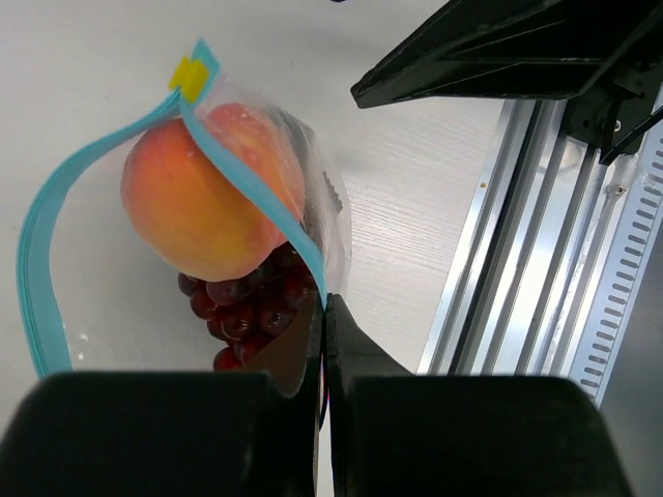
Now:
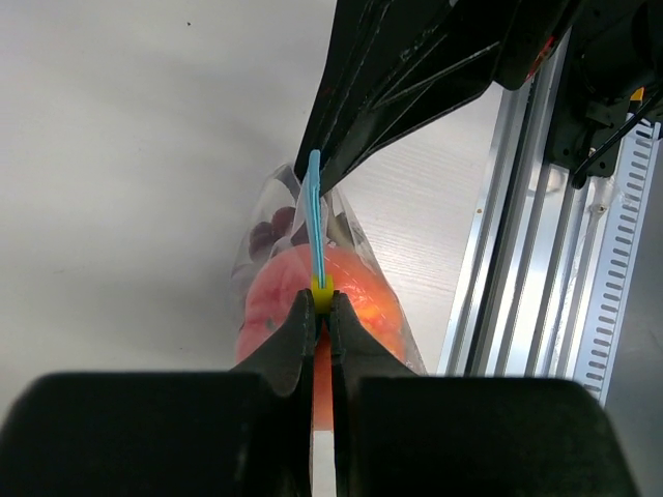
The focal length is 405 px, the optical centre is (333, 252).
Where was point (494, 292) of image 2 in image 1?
[492, 275]
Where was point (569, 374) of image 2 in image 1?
[565, 368]
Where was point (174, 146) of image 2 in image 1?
[145, 96]
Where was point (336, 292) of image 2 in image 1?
moved
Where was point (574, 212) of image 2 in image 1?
[589, 192]
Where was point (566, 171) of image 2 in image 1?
[584, 145]
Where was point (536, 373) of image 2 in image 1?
[530, 364]
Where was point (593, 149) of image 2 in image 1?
[618, 122]
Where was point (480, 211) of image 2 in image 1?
[483, 186]
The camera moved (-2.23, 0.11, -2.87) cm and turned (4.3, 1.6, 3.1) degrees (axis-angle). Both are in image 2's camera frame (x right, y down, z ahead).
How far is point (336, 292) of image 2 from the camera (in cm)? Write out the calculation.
Match in image 1: it moved, so can't triangulate
Estimated depth ≈ 14.3 cm
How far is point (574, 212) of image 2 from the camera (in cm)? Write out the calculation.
Match in image 1: (589, 192)
Lens distortion: small
Without the rotation = (589, 192) rotated by (-4.3, -1.6, -3.1) degrees = (568, 210)
Shift in x = 568 - 574 = -6 px, too small to triangulate
Estimated depth ≈ 38.1 cm
